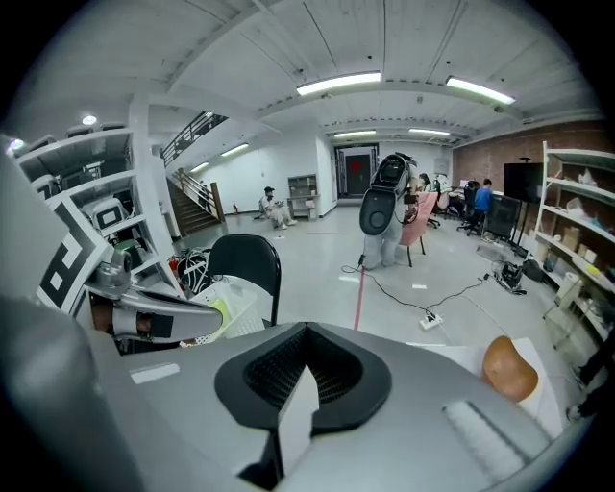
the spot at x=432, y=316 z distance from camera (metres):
0.83
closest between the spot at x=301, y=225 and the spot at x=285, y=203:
spot at x=301, y=225
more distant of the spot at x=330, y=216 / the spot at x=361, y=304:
spot at x=330, y=216
